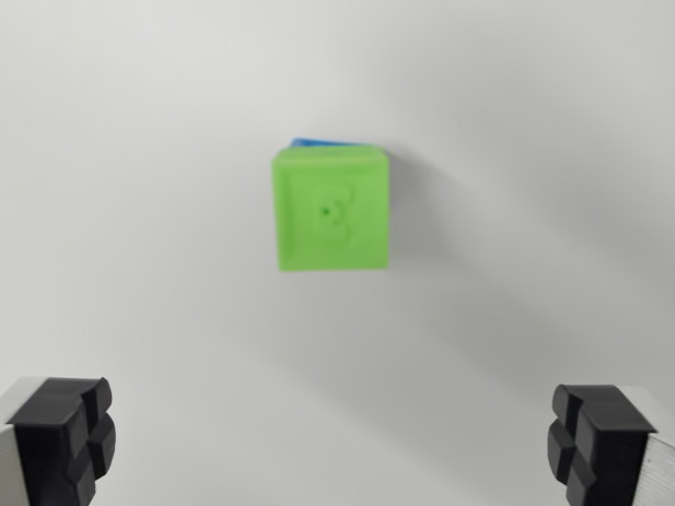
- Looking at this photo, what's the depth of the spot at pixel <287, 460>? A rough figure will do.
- I'd estimate 42 cm.
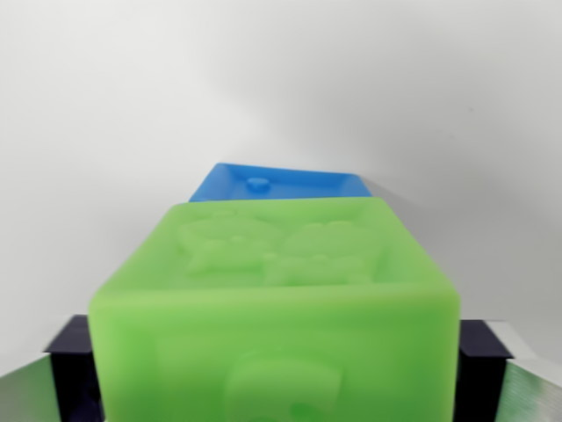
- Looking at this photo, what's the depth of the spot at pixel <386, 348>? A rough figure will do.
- I'd estimate 7 cm.
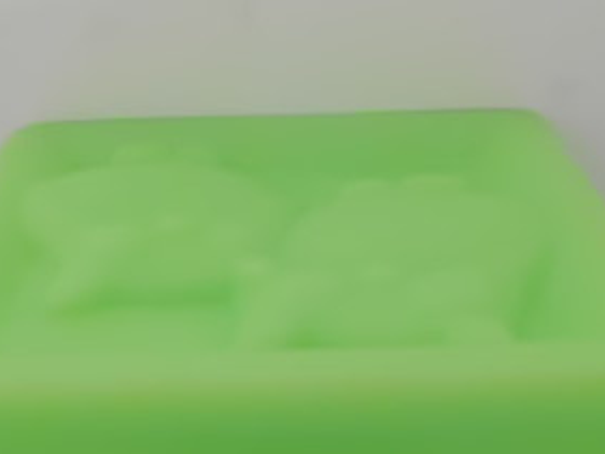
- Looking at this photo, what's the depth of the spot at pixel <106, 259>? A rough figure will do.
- I'd estimate 8 cm.
